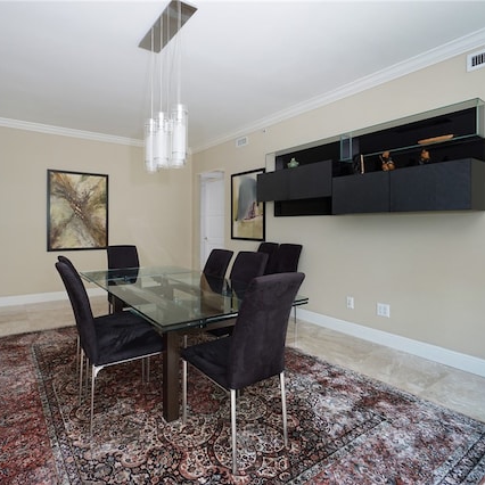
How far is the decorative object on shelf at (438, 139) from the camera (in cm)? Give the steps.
Endpoints: (417, 143), (454, 136)
Real size ≈ 31.5 cm
Size in pixels = √((454 - 417)² + (143 - 136)²) = 38 px
Focal length ≈ 320 px
Depth = focal length · real size / size in pixels = 320 · 31.5 / 38 = 265.3 cm
